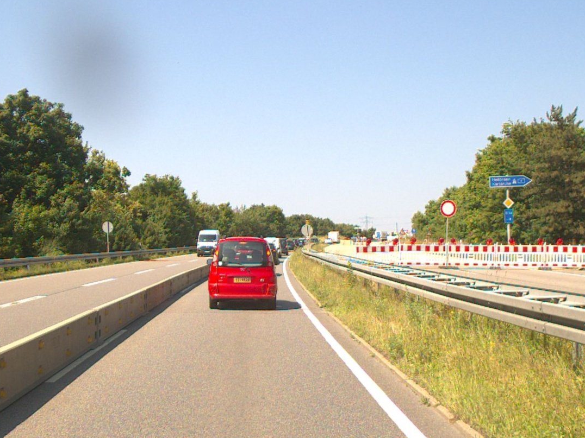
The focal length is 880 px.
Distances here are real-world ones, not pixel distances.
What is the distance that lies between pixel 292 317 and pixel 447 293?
6.07m

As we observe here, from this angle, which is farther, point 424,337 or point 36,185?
point 36,185

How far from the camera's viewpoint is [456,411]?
7.80 meters

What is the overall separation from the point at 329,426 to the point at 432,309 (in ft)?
23.9

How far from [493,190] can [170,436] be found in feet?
239

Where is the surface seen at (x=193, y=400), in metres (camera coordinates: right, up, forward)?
(-0.97, -1.71, 8.57)

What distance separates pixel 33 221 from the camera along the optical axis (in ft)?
194

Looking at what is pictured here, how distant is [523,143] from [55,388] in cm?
7230

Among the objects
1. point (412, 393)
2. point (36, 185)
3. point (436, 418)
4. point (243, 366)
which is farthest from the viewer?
point (36, 185)

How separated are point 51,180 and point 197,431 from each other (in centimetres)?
5925

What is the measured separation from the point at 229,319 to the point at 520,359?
32.2 feet

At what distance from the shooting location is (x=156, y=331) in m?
15.1

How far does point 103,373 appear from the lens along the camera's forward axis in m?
10.2

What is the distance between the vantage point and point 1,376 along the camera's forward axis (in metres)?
7.72

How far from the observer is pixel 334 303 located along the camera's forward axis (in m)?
21.7

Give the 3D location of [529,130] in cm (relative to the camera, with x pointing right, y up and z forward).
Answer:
(2060, 733, 7775)

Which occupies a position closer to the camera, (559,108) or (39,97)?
(39,97)

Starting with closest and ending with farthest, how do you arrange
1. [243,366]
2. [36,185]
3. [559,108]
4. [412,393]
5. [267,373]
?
[412,393] < [267,373] < [243,366] < [36,185] < [559,108]

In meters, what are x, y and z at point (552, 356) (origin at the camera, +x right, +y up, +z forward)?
(2.51, -1.27, 8.57)

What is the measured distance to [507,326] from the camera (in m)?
11.1

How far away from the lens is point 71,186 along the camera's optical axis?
63.6 m

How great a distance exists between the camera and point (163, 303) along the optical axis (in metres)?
22.3

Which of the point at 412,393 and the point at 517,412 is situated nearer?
the point at 517,412
